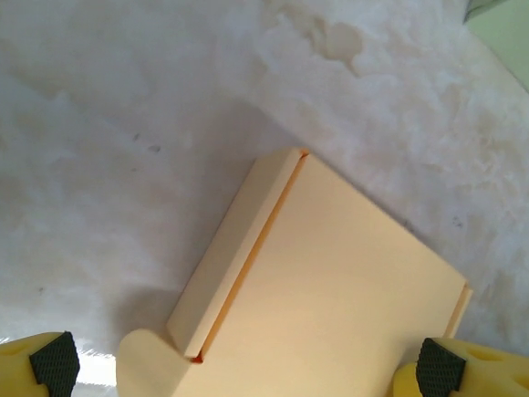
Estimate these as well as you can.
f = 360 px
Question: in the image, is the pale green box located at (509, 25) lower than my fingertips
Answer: No.

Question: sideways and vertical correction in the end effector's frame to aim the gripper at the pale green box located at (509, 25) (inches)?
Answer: To line the gripper up with the pale green box located at (509, 25) in its own frame, it should move 7.1 in to the right and 3.4 in up.

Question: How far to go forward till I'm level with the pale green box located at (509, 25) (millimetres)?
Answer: The pale green box located at (509, 25) is 214 mm ahead.

